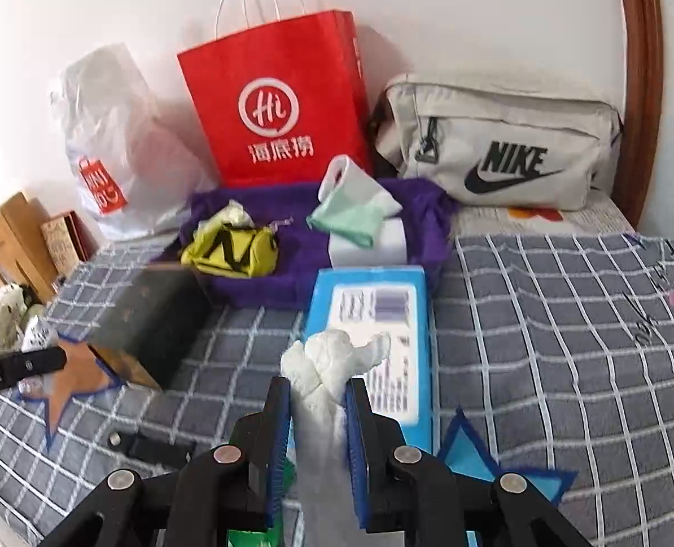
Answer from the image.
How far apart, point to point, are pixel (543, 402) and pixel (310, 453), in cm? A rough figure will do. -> 20 cm
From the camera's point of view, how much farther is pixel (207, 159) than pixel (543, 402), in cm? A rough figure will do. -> 36 cm
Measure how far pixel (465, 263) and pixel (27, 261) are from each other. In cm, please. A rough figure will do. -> 111 cm
